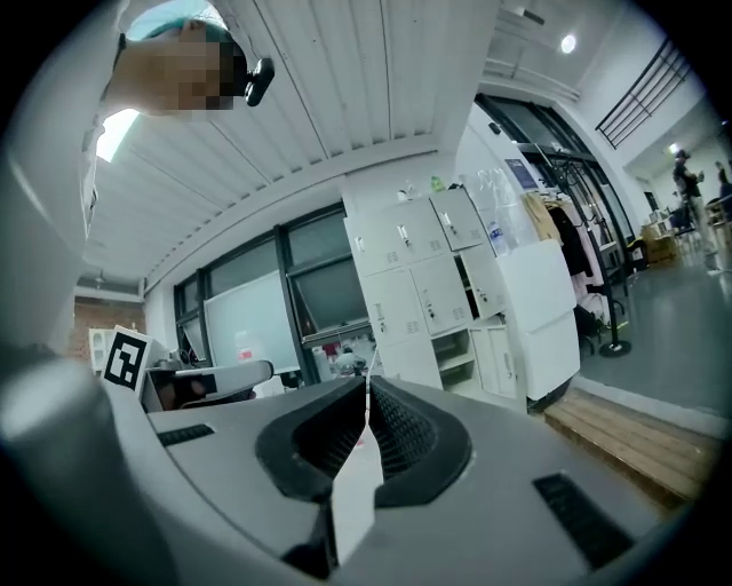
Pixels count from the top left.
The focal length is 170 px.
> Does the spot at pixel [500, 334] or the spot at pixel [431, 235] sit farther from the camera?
spot at pixel [431, 235]
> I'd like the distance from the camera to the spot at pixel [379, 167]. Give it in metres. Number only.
1.670
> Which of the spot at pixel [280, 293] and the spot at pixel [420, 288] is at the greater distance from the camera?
spot at pixel [280, 293]
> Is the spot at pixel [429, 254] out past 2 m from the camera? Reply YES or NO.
NO
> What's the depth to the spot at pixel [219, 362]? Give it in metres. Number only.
2.025
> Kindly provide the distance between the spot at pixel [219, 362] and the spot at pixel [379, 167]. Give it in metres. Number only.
3.411
